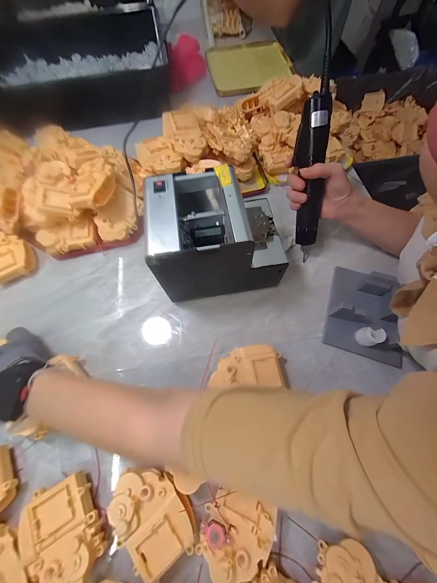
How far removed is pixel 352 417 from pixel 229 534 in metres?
0.221

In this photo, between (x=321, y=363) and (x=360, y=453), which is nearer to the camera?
(x=360, y=453)

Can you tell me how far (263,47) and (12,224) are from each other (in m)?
0.945

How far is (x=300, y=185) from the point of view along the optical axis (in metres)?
0.319

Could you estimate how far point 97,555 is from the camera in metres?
0.227

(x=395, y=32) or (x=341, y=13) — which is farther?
(x=395, y=32)

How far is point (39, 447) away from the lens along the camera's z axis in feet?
0.951

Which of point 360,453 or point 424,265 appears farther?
point 424,265

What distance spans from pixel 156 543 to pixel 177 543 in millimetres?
23

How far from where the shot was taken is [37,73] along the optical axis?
64.6cm

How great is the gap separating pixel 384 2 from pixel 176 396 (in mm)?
2951

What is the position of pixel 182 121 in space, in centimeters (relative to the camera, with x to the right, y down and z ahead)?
(-6.8, -32.2, 40.3)

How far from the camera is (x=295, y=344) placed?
1.094 feet

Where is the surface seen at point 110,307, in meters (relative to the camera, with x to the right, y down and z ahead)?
(-0.187, 0.027, 0.367)

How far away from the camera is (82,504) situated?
0.243m

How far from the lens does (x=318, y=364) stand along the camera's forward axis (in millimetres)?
319

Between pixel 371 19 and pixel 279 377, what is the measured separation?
2.801 metres

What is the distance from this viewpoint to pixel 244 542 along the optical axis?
22.3cm

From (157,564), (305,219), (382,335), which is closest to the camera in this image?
(157,564)

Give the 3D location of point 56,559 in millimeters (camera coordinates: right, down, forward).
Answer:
(-171, 283, 224)

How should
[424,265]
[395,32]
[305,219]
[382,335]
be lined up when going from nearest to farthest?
[424,265]
[382,335]
[305,219]
[395,32]

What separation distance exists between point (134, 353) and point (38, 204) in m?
0.298

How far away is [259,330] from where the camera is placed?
1.117 ft
